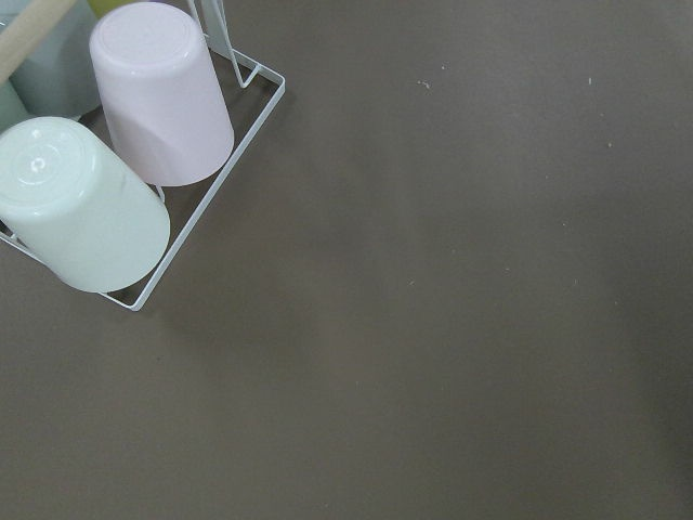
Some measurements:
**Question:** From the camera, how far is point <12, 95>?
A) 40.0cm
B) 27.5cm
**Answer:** B

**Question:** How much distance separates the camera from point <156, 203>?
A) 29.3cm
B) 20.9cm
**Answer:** A

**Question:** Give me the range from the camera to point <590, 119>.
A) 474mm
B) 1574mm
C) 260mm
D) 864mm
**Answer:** A

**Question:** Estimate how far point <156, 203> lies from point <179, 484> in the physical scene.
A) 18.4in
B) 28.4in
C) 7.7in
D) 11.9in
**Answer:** C

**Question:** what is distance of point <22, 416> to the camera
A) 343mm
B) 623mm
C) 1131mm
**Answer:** A

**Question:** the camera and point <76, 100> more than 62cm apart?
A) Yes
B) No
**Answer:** B

